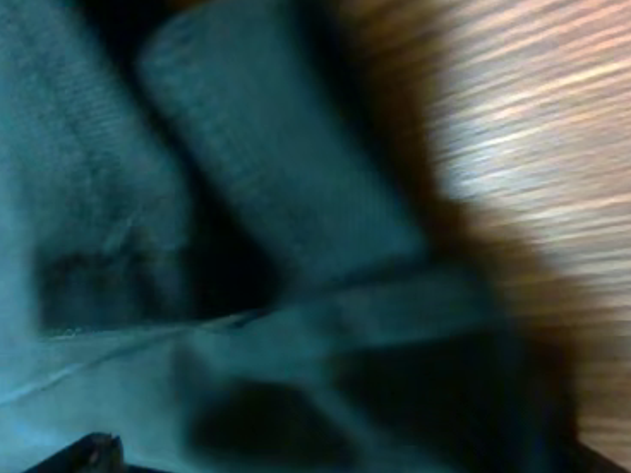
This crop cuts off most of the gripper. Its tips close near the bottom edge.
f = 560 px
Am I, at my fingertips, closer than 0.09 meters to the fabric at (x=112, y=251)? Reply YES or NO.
YES.
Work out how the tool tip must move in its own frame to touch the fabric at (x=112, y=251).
Left: 0.041 meters; up: 0.030 meters; forward: 0.022 meters.
